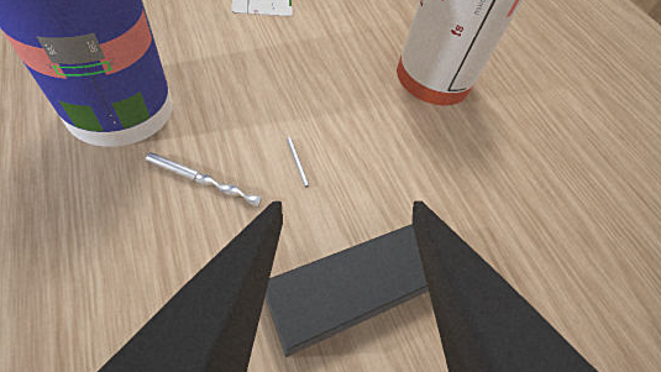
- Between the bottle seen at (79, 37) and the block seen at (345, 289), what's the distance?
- The estimated distance from the block seen at (345, 289) to the bottle seen at (79, 37) is 7 inches.
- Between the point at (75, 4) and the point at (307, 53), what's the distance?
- The estimated distance from the point at (307, 53) to the point at (75, 4) is 7 inches.
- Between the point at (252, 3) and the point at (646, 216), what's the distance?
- The estimated distance from the point at (646, 216) to the point at (252, 3) is 15 inches.
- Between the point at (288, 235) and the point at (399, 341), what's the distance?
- The estimated distance from the point at (399, 341) to the point at (288, 235) is 4 inches.
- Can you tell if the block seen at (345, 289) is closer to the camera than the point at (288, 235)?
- Yep
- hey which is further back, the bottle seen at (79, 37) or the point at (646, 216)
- As for the bottle seen at (79, 37) and the point at (646, 216), the farther away is the point at (646, 216).
